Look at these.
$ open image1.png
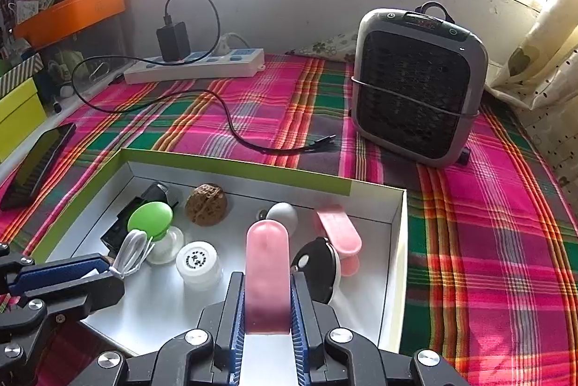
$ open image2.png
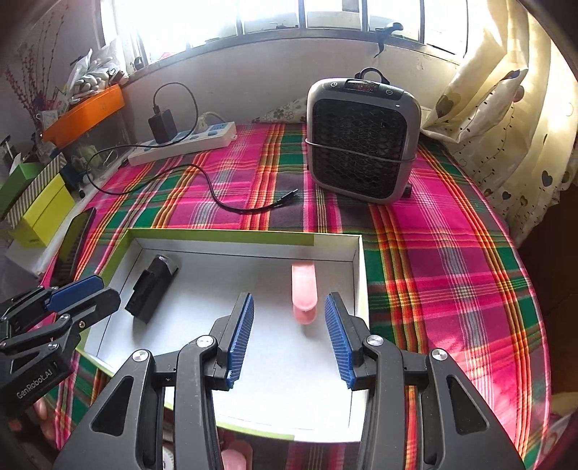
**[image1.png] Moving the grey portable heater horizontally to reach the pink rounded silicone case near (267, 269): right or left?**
left

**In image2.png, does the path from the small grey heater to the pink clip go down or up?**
down

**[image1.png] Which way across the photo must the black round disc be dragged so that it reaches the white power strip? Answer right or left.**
left

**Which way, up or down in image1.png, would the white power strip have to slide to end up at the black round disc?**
down

